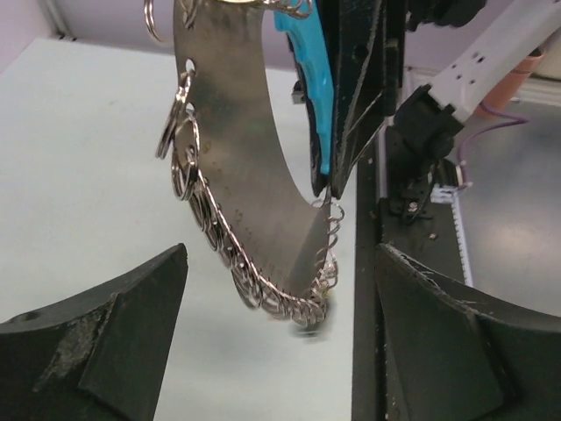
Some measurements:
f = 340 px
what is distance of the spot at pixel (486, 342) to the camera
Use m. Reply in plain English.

I'd say 0.068 m.

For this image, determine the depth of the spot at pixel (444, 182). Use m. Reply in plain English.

It's 0.575 m away.

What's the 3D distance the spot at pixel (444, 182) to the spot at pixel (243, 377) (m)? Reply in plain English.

My estimate is 0.439 m.

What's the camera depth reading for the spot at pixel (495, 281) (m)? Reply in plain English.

It's roughly 0.485 m from the lens.

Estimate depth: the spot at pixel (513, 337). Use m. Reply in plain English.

The depth is 0.060 m.

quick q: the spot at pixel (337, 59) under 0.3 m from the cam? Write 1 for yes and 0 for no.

1

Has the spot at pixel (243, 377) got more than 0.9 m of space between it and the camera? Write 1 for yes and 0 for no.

0

